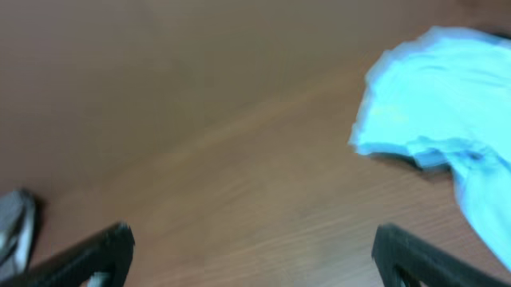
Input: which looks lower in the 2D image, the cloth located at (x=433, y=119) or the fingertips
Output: In the 2D image, the fingertips appear lower than the cloth located at (x=433, y=119).
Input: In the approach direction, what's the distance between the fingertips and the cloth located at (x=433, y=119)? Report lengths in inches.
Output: Still 12.3 in.
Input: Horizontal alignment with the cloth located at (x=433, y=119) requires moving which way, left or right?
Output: Easy: right.
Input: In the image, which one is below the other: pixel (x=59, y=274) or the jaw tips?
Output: Pixel (x=59, y=274) appears below the jaw tips in the image.
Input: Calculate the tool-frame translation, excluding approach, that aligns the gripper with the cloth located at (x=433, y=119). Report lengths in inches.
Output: Move 11.1 in to the right and 2.5 in down.
